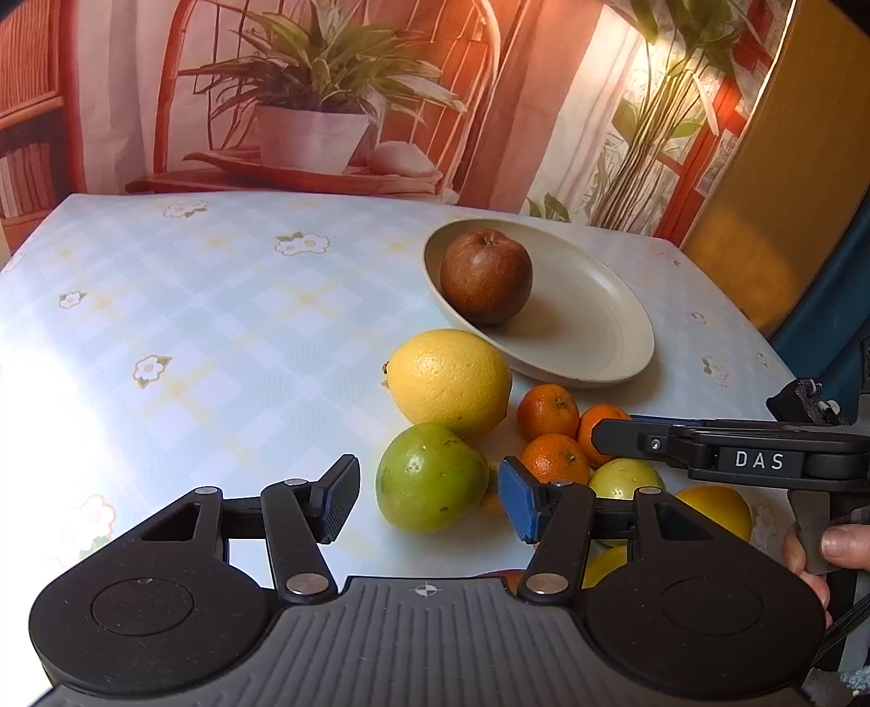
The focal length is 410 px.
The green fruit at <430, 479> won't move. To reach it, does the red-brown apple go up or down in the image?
Down.
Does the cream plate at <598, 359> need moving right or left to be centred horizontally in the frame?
Left.
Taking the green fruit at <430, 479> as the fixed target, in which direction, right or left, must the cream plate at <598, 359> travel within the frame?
Left.
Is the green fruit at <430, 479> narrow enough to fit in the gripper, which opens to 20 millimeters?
No.
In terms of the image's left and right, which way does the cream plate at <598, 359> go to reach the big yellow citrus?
Left.
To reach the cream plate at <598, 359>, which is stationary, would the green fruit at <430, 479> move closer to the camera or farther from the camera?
Farther.
